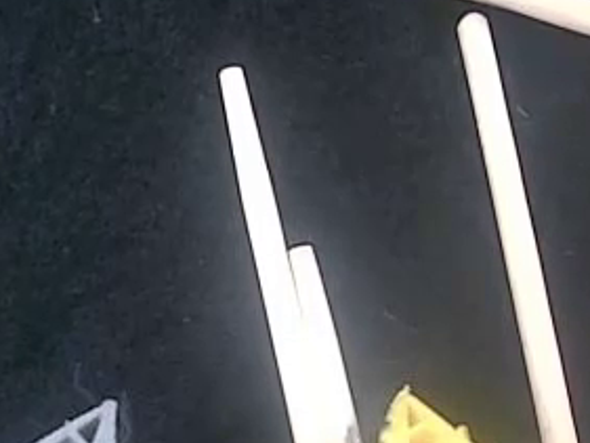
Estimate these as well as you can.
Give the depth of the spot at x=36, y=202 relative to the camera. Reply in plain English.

Maybe 170 millimetres.

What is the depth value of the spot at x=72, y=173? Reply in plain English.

That's 173 millimetres.

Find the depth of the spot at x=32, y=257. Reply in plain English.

It's 167 millimetres away.

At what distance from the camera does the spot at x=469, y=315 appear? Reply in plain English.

173 millimetres.

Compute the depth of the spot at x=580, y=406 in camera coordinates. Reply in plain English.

170 millimetres from the camera.

